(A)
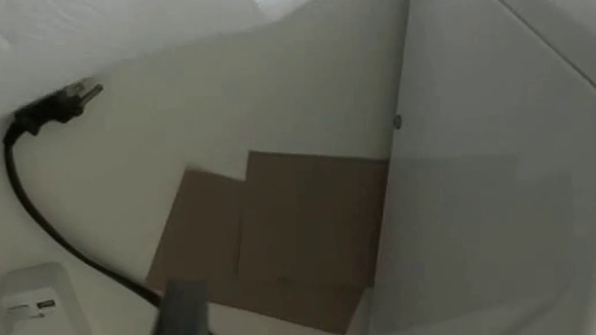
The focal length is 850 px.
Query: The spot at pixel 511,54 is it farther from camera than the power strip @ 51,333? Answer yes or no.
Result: no
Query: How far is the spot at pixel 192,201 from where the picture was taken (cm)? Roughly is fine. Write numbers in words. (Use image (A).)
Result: sixty centimetres
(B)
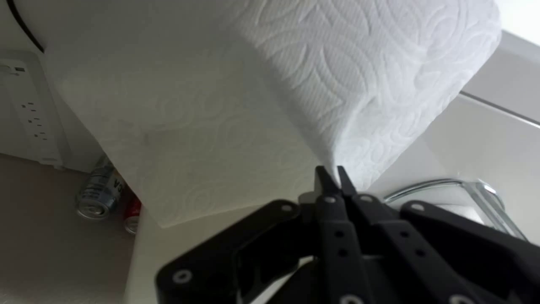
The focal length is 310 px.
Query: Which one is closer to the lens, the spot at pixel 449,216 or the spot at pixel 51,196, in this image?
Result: the spot at pixel 449,216
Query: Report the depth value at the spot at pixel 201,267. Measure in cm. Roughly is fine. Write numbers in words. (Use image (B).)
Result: nine centimetres
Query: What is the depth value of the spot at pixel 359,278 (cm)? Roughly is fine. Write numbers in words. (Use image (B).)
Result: eight centimetres
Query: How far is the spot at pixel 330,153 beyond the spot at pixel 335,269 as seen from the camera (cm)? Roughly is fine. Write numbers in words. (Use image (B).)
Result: eight centimetres
